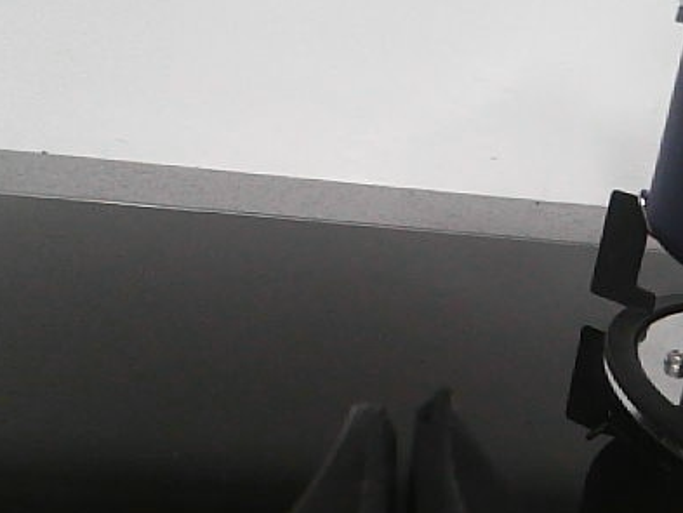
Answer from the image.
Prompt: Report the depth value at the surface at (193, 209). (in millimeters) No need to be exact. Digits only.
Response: 490

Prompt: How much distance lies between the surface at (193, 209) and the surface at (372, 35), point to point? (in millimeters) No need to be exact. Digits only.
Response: 157

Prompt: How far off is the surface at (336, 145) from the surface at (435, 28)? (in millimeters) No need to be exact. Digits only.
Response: 98

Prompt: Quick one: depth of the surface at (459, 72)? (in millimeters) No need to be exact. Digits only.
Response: 539

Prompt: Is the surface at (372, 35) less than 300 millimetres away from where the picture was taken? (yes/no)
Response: No.

